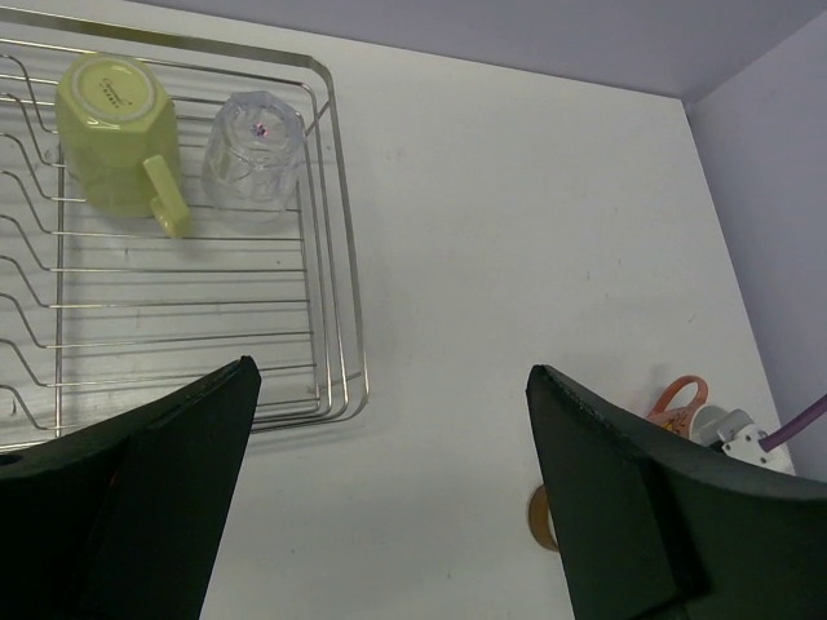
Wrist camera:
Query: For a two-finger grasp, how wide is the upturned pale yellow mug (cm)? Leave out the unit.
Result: 7.6
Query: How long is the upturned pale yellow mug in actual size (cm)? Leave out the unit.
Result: 12.2
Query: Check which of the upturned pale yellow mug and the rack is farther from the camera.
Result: rack
